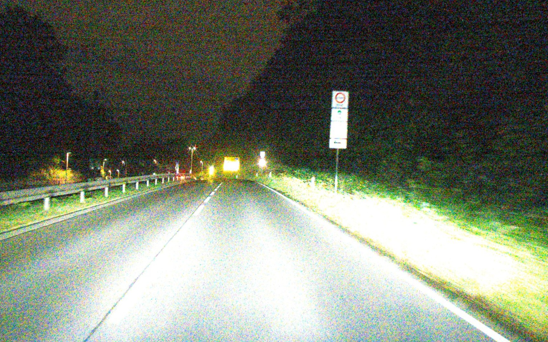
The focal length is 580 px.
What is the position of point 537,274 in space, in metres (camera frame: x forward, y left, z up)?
(5.74, -2.54, -0.95)

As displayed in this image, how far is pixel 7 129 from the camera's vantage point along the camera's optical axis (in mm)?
46818

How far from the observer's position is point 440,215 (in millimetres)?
8375

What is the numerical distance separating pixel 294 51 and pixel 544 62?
47189 millimetres

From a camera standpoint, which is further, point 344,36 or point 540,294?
point 344,36

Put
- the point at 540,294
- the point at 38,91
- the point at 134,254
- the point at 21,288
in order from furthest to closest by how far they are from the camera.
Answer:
the point at 38,91 > the point at 134,254 > the point at 21,288 > the point at 540,294

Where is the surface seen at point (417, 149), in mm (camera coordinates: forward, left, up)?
(15016, -3653, 518)

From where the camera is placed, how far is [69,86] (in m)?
66.7

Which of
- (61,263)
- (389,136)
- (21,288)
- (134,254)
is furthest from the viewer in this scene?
(389,136)

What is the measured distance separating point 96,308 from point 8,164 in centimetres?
5152

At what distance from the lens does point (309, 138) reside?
2963cm

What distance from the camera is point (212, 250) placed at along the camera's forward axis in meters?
10.4

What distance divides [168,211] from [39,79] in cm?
3937

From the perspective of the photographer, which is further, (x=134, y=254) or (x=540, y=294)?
(x=134, y=254)

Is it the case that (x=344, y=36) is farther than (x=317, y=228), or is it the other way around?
(x=344, y=36)

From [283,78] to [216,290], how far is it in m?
57.8

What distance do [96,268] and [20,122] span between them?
136 feet

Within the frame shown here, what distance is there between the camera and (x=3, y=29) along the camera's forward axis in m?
42.7

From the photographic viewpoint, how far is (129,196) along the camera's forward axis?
26.1 meters

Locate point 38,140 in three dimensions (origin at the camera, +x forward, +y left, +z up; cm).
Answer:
(5547, 2270, 277)

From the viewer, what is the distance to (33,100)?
47.3 metres

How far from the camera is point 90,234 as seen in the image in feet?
42.0

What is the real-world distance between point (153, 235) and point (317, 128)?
1632cm
